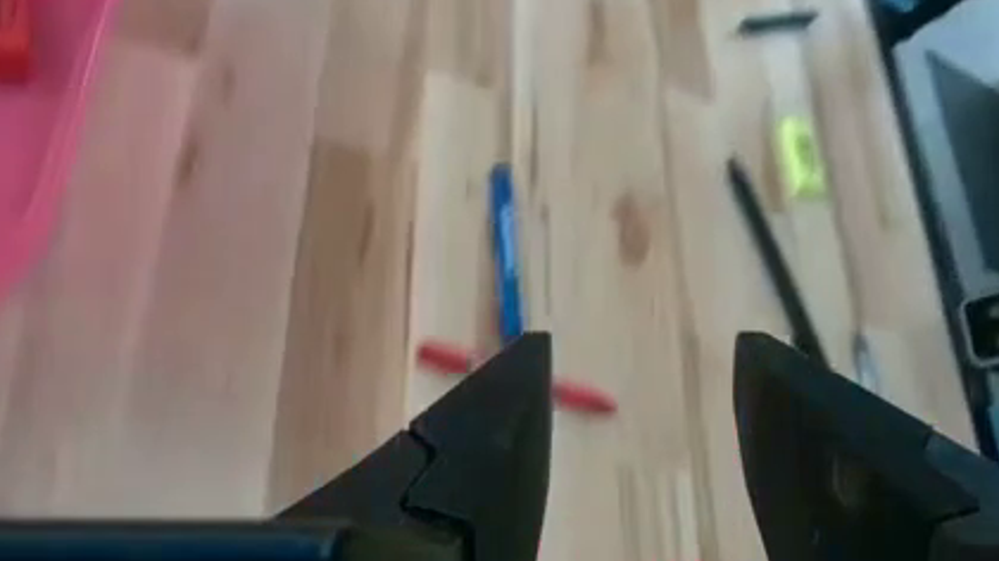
Query: Guess how far the blue pen is from the lens.
Result: About 33.4 cm.
Query: I'm aiming for the blue pen: left or right from here?
Result: Left.
